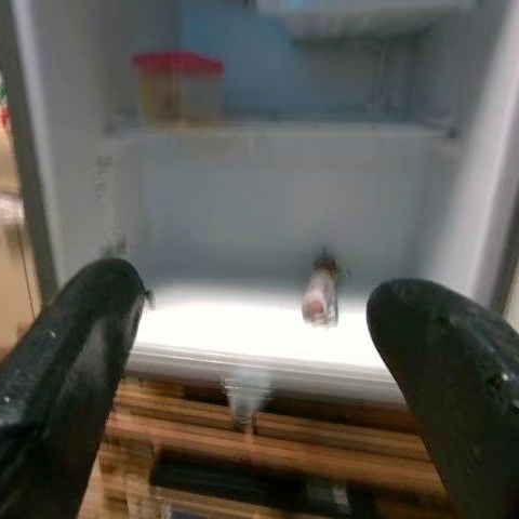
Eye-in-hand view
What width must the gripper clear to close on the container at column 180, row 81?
Approximately 6.3 centimetres
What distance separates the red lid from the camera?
Approximately 40.5 centimetres
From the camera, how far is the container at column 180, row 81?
Approximately 41.4 centimetres
